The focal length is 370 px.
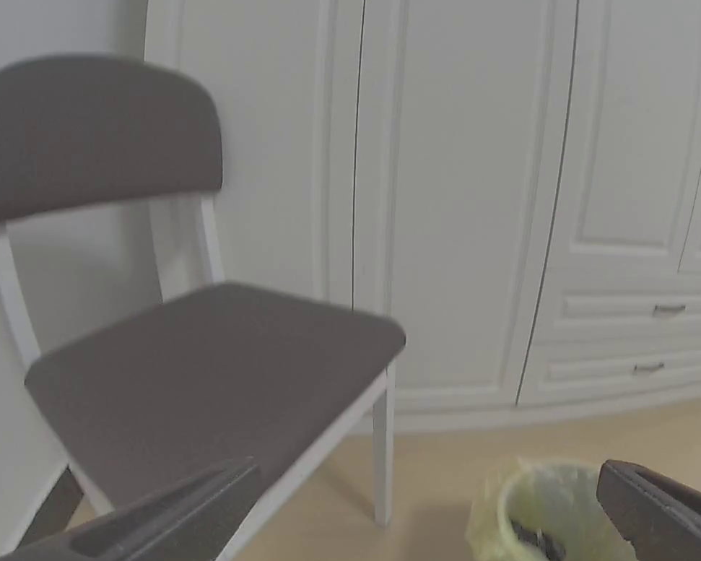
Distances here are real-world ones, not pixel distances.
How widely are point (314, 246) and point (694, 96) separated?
89.8 centimetres

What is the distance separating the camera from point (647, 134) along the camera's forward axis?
0.596m

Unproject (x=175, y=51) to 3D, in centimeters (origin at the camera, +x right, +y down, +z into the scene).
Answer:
(-32.6, -40.0, 59.3)

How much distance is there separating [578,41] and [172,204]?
0.829 metres

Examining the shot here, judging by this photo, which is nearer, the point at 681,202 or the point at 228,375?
the point at 228,375

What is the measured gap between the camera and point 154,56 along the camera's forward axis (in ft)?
1.955

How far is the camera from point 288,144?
64.7 centimetres

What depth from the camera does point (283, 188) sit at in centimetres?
67.5

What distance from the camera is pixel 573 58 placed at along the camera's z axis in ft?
1.834

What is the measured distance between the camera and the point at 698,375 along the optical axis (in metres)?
0.814

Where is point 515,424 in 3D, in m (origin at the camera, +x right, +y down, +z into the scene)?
(0.420, 0.382, 0.878)

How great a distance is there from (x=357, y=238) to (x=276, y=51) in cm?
36.4

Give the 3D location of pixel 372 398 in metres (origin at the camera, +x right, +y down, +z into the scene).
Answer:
(0.025, 0.150, 0.467)

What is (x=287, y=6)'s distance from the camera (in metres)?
0.563

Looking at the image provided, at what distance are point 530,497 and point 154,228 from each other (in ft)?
2.650

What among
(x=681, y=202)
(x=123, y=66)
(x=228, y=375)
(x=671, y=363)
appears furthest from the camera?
(x=671, y=363)

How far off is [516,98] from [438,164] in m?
0.193

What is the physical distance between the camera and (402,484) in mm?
741

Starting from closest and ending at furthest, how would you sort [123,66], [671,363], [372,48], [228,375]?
[228,375], [123,66], [372,48], [671,363]

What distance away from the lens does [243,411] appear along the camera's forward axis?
13.52 inches

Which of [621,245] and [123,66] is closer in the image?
[123,66]

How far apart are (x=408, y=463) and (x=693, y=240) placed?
0.887 meters

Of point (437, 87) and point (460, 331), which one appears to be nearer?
point (437, 87)
